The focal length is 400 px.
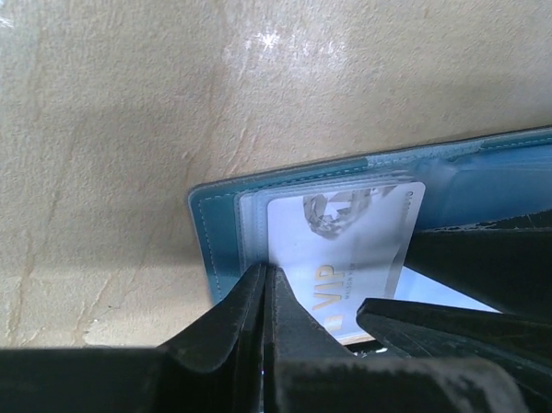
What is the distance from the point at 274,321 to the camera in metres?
0.09

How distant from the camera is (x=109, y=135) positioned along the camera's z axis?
0.333 feet

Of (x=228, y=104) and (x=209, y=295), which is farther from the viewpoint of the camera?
(x=209, y=295)

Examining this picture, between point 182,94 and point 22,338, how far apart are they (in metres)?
0.12

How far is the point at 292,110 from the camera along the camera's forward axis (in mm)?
111

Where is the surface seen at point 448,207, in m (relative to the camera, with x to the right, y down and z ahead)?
(0.067, 0.000, 0.151)

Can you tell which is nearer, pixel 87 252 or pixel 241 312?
pixel 241 312

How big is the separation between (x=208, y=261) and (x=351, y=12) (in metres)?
0.09

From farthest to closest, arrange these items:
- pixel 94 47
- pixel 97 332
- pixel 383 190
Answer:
1. pixel 97 332
2. pixel 383 190
3. pixel 94 47

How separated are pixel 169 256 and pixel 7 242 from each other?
47 millimetres

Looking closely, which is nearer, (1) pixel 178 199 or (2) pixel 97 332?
(1) pixel 178 199

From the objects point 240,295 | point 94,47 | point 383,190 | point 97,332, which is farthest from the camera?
point 97,332

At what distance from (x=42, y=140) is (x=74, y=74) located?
0.02m

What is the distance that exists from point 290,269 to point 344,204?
1.31 inches

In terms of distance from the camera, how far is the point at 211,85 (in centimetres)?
9.9

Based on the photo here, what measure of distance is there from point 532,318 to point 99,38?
131mm

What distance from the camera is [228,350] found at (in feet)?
0.23

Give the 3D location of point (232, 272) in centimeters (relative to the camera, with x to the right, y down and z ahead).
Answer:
(-1.6, 2.4, 14.6)

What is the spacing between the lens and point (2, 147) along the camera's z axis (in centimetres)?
9.6

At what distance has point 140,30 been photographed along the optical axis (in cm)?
8.7

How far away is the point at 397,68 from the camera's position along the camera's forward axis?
0.11 meters

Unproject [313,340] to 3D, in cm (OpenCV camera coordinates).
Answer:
(0.8, 2.7, 7.9)

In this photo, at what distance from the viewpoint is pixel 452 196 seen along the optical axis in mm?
148
